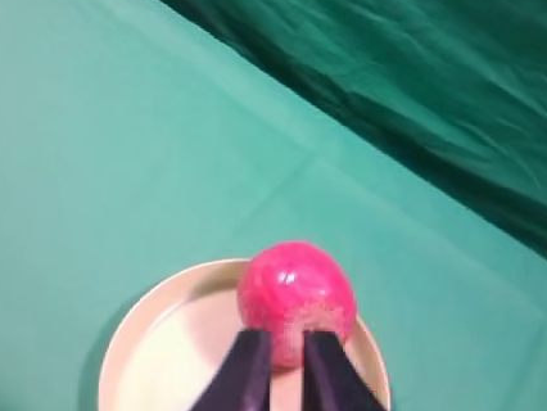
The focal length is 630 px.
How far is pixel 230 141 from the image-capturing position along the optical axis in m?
0.50

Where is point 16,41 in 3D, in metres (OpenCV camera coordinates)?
(-0.208, -0.133, 0.518)

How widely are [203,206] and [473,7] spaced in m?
0.23

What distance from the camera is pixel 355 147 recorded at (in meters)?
0.53

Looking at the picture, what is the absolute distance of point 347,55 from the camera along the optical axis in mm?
518

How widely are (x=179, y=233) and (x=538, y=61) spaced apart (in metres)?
0.27

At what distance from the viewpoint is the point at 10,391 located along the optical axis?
1.179 feet

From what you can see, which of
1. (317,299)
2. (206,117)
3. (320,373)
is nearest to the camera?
(320,373)

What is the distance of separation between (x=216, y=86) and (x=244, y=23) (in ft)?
0.24

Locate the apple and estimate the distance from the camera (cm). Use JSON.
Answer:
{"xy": [295, 293], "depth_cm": 37.0}

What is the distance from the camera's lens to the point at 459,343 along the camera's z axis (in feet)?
1.44

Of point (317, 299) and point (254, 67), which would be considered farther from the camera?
point (254, 67)

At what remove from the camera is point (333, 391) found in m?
0.09

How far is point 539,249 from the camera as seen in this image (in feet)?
1.68

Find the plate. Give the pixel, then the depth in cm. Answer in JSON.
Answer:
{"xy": [163, 374], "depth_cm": 37.1}

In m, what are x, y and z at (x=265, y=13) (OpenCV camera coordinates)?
(-0.007, -0.165, 0.543)

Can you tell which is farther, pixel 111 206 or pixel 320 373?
pixel 111 206

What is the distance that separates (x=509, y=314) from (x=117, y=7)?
0.42 metres

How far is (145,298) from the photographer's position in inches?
15.32
